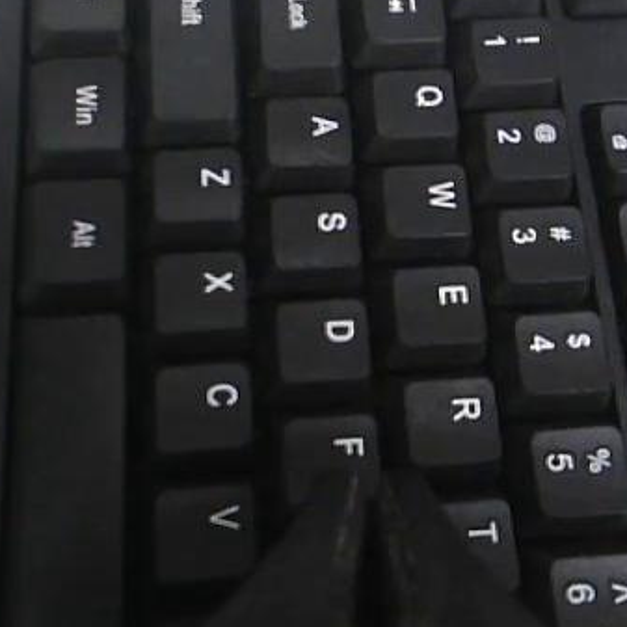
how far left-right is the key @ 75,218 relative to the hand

1.9 inches to the left.

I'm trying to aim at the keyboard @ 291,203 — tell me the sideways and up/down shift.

0.5 inches to the left, 1.6 inches up.

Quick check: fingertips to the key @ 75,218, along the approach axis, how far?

1.8 inches.

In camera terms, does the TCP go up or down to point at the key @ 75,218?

Up.

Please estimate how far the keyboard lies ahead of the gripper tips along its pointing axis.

1.9 inches.

